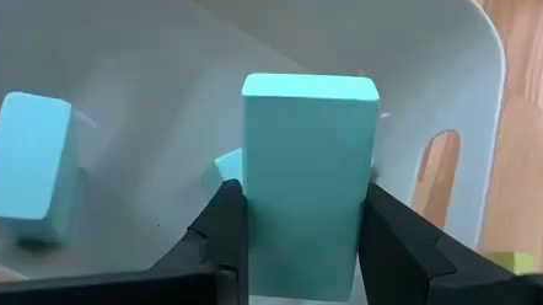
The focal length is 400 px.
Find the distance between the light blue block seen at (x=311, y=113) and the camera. I'd say 8.7 centimetres.
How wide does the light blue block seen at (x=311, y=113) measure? About 2.9 centimetres across.
